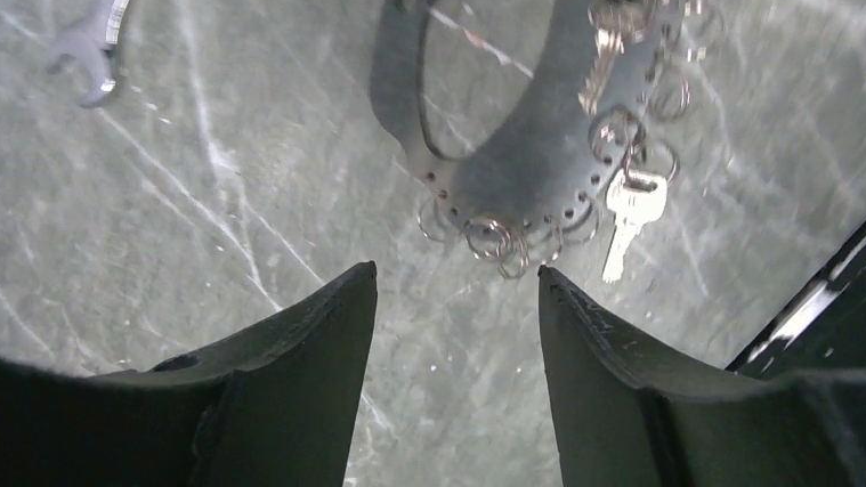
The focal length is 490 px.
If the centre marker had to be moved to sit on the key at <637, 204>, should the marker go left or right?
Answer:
right
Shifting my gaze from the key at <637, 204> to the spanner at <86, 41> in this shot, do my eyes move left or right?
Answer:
left
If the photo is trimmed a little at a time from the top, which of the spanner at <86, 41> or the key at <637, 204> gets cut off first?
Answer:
the spanner
